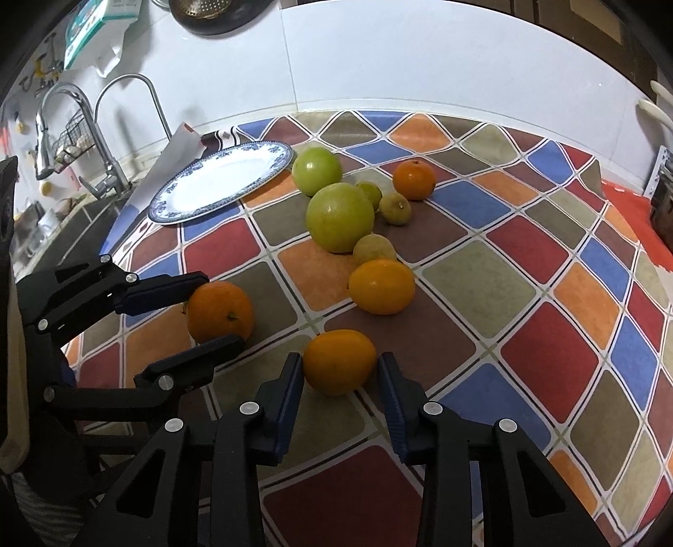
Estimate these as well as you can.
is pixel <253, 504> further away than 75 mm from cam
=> no
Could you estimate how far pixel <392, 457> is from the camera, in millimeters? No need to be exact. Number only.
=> 106
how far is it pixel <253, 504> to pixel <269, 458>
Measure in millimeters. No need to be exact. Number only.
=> 20
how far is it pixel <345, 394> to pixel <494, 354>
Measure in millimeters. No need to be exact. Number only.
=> 91
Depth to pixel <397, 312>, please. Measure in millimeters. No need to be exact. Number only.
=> 149
